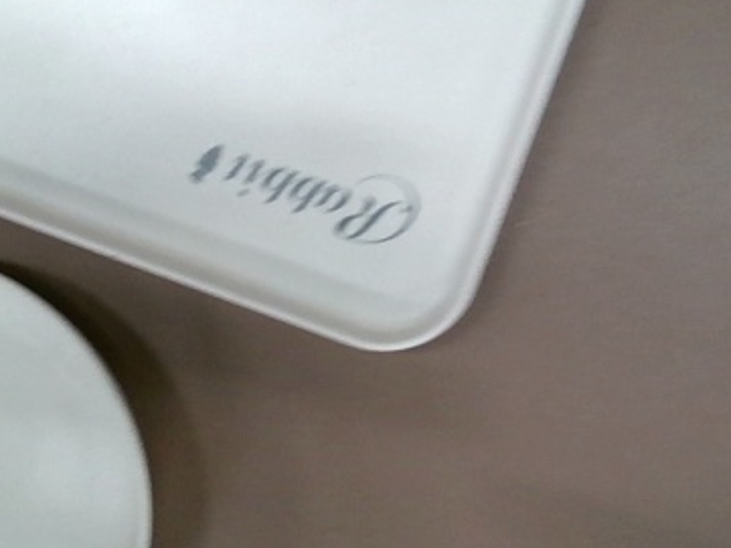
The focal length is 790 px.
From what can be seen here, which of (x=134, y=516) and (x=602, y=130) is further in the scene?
(x=134, y=516)

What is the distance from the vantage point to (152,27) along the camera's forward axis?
0.30m

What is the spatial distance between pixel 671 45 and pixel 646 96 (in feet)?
0.06

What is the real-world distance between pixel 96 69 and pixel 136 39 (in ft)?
0.07

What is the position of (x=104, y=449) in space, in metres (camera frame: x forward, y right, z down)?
(0.319, -0.110, 0.074)

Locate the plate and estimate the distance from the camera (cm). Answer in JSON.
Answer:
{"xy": [11, 419], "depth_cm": 32.6}

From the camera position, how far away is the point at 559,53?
276 mm

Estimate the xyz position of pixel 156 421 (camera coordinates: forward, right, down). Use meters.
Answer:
(0.323, -0.088, 0.062)

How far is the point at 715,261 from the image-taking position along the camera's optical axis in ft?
0.93

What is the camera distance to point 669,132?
280 mm

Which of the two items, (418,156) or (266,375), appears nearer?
(418,156)

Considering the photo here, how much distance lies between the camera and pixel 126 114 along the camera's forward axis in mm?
304

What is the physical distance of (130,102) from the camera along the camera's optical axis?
0.996 ft

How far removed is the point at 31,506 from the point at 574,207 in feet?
0.85

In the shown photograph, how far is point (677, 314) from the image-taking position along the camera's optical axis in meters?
0.29

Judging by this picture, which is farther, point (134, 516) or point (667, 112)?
point (134, 516)

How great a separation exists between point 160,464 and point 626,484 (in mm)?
187

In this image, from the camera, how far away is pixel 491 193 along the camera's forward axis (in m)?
0.29

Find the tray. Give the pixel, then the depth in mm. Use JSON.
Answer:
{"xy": [213, 33], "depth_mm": 295}
